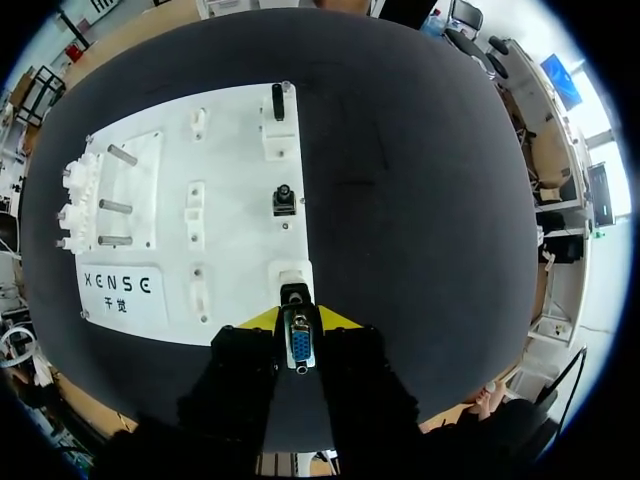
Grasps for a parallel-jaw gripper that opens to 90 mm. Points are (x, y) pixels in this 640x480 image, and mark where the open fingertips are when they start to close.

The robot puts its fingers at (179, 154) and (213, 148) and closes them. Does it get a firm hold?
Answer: No

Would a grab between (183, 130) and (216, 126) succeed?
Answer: Yes

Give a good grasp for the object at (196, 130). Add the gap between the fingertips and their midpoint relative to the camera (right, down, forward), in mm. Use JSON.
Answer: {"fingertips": [[184, 126], [217, 120]], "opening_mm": 35, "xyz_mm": [-103, -106, 164]}

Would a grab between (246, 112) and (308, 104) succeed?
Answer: Yes

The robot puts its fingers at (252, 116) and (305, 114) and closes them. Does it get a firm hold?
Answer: Yes

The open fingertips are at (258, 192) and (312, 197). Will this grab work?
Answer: Yes

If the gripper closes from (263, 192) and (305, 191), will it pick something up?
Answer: Yes

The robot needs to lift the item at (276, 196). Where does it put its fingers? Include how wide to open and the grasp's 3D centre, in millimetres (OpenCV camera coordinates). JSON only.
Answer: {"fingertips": [[260, 205], [308, 203]], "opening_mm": 38, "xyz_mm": [-19, -23, 167]}

